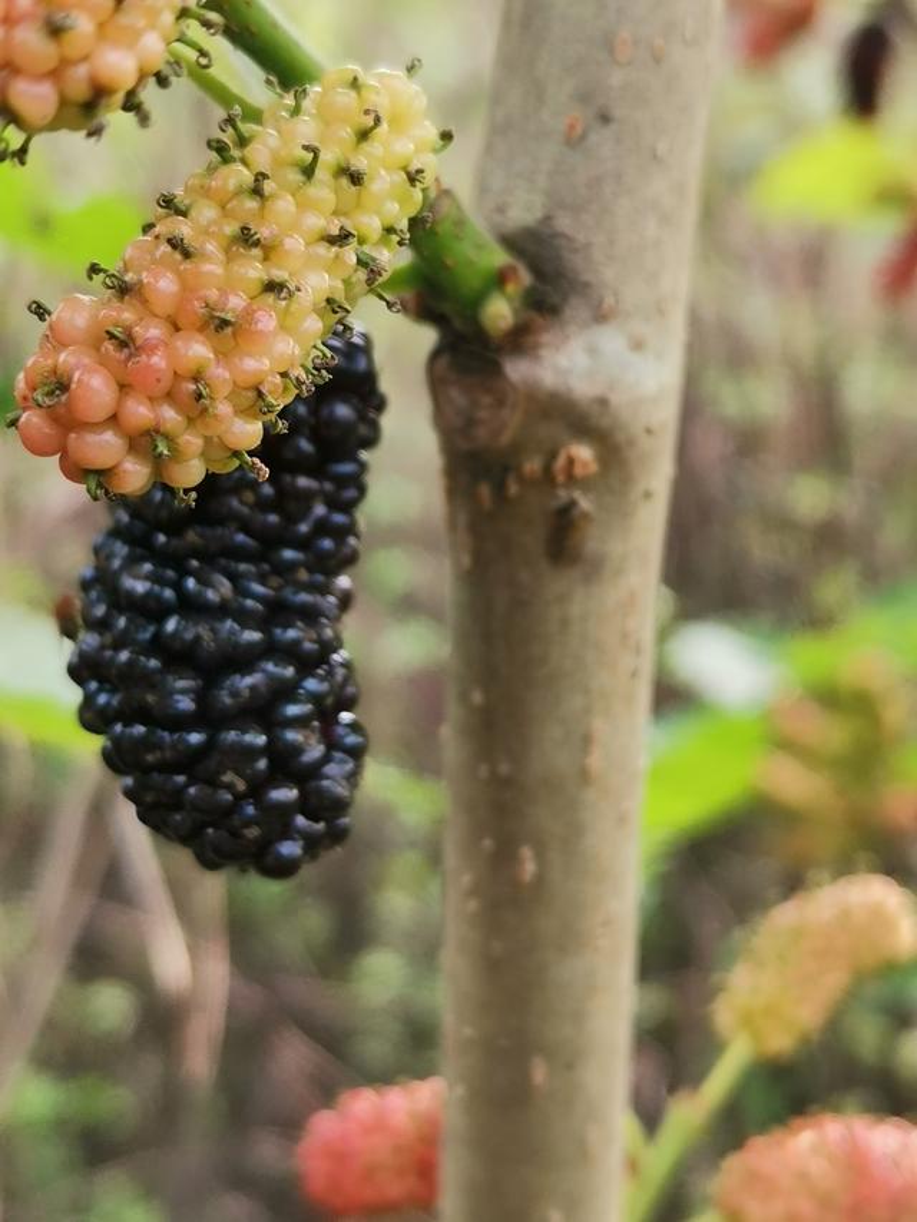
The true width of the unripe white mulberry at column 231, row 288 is 12 mm.
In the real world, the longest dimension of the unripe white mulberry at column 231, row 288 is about 27 mm.
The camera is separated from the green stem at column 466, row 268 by 115 mm.
